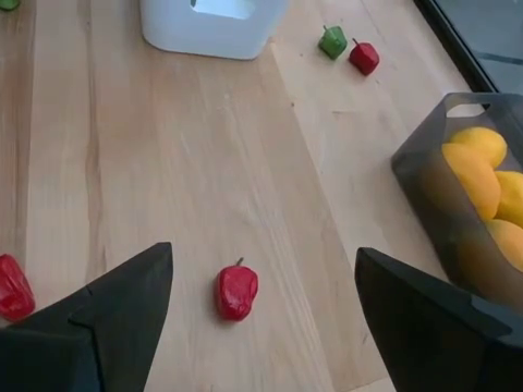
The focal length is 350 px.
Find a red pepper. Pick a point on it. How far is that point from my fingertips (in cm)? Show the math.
Where the fingertips would meet: at (268, 258), depth: about 10.9 cm
Red pepper: at (238, 293), depth: about 22.9 cm
Forward = object depth - fingertip depth = 22.9 - 10.9 = 12.0 cm
Right of the fingertips: about -0.8 cm
Down from the fingertips: about 4.3 cm
Straight-line distance = sqrt(forward^2 + right^2 + down^2) = sqrt(12.0^2 + (-0.8)^2 + 4.3^2) = 12.8 cm
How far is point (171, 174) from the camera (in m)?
0.28
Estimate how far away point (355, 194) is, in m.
0.33
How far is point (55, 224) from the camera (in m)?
0.23
